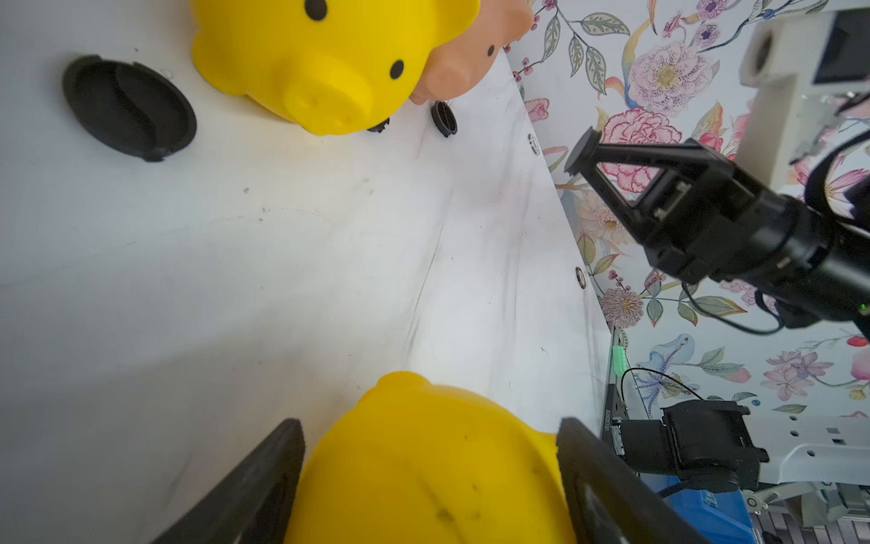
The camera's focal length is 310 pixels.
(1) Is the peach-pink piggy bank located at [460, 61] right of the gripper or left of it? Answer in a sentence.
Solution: That's right.
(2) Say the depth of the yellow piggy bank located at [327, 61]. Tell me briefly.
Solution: Approximately 0.112 m.
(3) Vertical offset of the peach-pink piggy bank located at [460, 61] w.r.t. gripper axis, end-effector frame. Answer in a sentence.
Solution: It's 0.111 m up.
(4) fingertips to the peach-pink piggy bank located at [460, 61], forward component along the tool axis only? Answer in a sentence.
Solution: It's 0.189 m.
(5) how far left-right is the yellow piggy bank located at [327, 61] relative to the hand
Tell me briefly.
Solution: Close to 0.038 m left.
